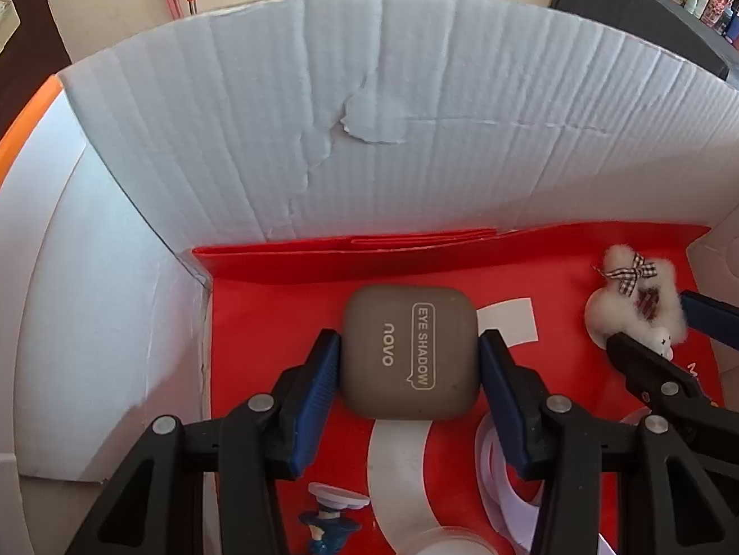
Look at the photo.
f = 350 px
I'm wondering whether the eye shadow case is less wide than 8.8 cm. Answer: Yes
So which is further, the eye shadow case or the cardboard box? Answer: The eye shadow case
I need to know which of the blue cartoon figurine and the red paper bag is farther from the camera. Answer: The red paper bag
